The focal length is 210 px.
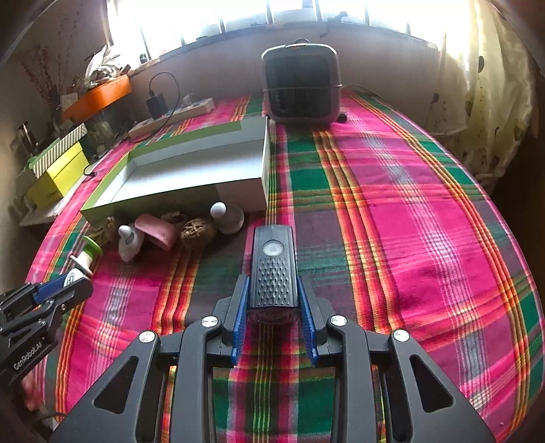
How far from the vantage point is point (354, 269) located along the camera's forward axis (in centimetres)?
13.5

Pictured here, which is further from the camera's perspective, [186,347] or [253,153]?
[253,153]

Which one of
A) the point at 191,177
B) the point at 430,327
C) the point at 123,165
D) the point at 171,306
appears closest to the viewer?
the point at 430,327

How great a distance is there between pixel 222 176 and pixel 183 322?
0.525 ft

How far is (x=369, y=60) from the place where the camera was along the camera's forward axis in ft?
1.338

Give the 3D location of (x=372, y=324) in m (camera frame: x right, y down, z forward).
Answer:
(0.062, 0.058, 0.107)

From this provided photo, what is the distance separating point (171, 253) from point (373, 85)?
665 mm

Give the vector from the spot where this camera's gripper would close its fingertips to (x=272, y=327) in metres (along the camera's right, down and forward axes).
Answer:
(0.000, 0.024, -0.011)

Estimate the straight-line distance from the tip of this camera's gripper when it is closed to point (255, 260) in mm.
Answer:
22

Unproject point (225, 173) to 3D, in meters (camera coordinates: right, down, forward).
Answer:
(-0.052, -0.062, 0.230)

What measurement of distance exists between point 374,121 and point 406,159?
13.1cm

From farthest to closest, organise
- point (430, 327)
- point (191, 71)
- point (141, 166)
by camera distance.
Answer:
point (191, 71) → point (141, 166) → point (430, 327)

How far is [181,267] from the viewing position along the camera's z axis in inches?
6.20

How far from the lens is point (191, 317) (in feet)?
0.417

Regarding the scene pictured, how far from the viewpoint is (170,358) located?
0.061 meters

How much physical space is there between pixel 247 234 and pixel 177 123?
0.433m

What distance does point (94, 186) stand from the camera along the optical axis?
310 millimetres

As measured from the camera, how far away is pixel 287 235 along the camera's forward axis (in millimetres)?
131

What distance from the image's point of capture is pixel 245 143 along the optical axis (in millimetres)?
274

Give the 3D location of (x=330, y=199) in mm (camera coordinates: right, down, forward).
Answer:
(54, -26, 183)

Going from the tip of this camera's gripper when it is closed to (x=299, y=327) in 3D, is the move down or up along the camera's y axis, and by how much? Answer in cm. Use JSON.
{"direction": "down", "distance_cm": 2.3}

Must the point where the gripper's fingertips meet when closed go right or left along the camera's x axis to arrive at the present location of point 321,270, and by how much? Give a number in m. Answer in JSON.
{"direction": "right", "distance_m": 0.034}

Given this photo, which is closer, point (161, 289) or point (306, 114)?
point (161, 289)

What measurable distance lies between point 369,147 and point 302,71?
0.465 ft

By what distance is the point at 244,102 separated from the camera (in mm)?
461

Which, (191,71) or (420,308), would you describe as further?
(191,71)

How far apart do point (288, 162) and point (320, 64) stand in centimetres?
15.5
